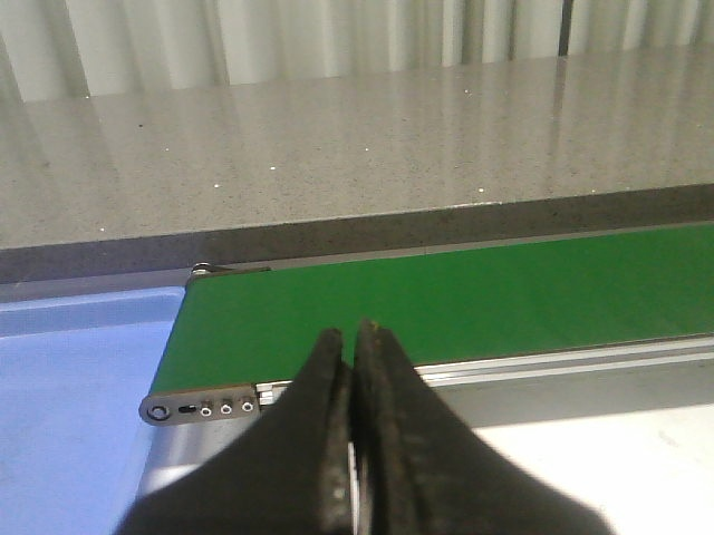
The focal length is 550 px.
Pick the farther one: the surface at x=567, y=157 or the surface at x=695, y=247. Tell me briefly.
Answer: It would be the surface at x=567, y=157.
Quick one: the surface at x=444, y=158 nearer the lens than the surface at x=556, y=408?
Answer: no
For the surface at x=69, y=512 and the surface at x=427, y=48, which is farther from the camera? Tell me briefly.
Answer: Probably the surface at x=427, y=48.
How much distance lies between the surface at x=567, y=157 and the surface at x=444, y=158, point to point in cm? Tell me briefly.
Answer: About 13.8 centimetres.
Estimate how far the surface at x=556, y=408 lies from the surface at x=427, y=48 in the physical scene. Use cm. Tell me briefly.
Answer: Approximately 84.5 centimetres.
Please tell me the depth of the surface at x=396, y=381 as seen from the camera. Use cm. Tell me briefly.
Answer: The surface at x=396, y=381 sits about 9.3 centimetres away.
Please give distance of the surface at x=396, y=381 from the surface at x=695, y=247. Use cm. Tell me briefly.
Answer: The distance is about 48.7 centimetres.
